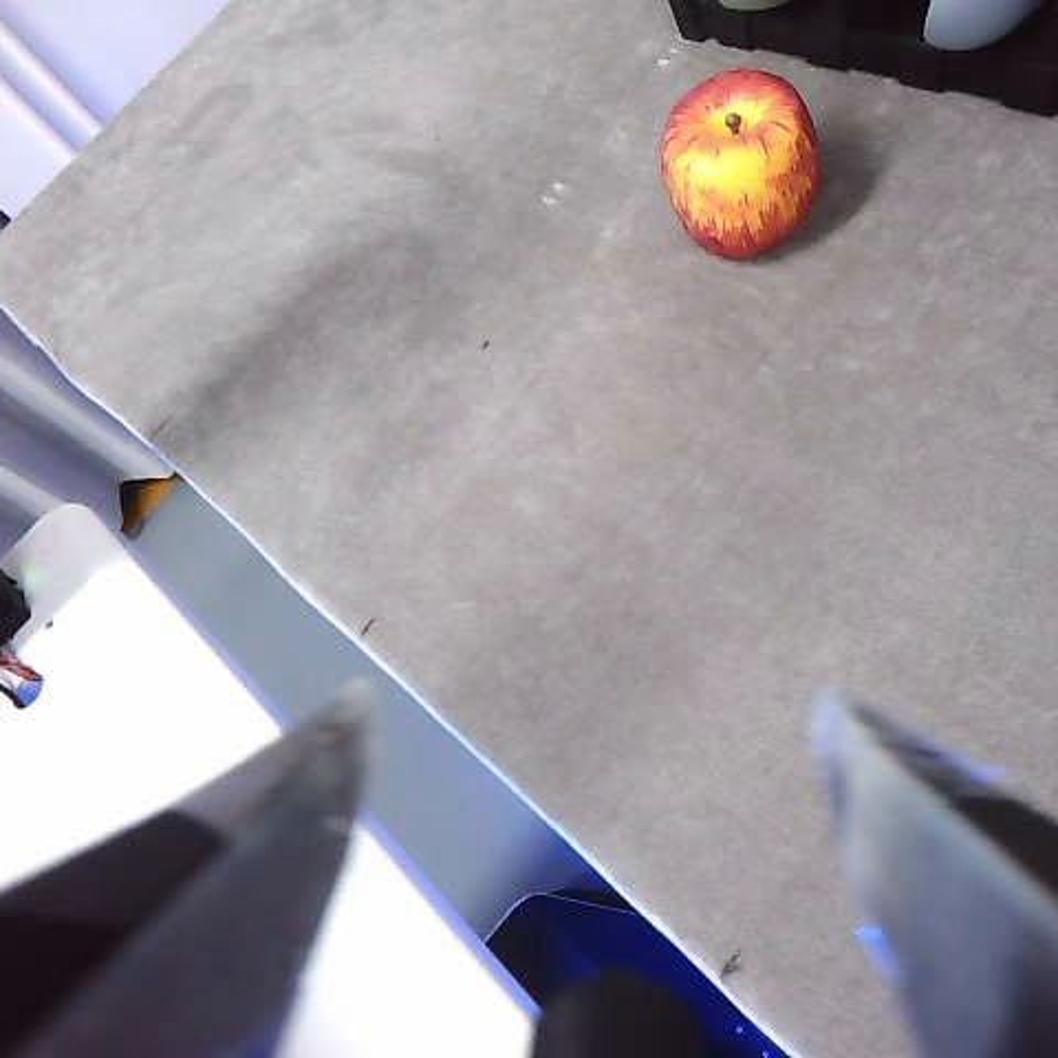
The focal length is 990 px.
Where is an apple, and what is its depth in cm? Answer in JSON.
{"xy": [741, 164], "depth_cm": 41.7}
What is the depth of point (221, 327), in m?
0.60
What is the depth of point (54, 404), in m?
1.52
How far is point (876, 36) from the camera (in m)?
0.47
